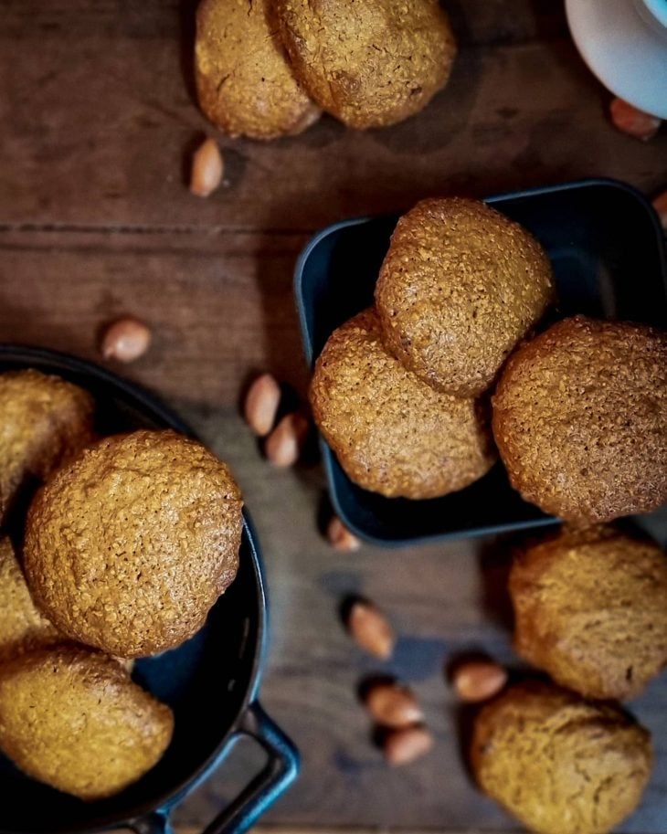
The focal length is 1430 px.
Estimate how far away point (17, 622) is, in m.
0.404
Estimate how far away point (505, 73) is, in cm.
44.2
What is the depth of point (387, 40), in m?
0.401
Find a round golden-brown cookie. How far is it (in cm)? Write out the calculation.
Pixel: (133, 543)
Opposite edges: (64, 632), (206, 449)
Apparent size = √((206 − 64)² + (632 − 449)²) = 232 px
Physical size ≈ 6.2 cm
Depth = focal length × physical size ÷ apparent size = 1430 × 6.2 ÷ 232 = 38.2 cm
